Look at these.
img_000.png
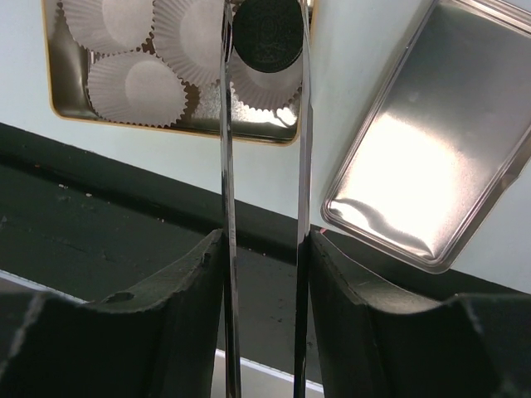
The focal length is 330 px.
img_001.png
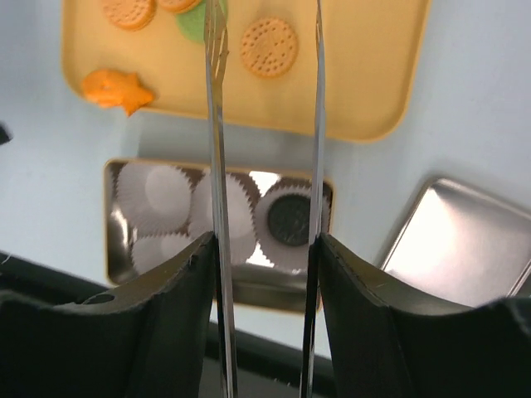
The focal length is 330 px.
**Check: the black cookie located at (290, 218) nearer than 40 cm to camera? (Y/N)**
Y

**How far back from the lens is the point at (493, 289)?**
28.4 cm

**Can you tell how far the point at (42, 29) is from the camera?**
30.2 cm

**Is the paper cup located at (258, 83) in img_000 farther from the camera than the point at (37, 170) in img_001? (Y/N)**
N

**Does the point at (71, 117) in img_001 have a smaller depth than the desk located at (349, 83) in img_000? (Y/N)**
N

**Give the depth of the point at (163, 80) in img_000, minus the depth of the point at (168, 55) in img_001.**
-4.2 cm

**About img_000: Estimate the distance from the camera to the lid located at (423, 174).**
26.1 cm

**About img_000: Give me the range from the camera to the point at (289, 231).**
29.5 cm

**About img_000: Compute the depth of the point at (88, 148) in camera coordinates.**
30.1 cm

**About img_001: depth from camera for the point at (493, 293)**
28.4 cm

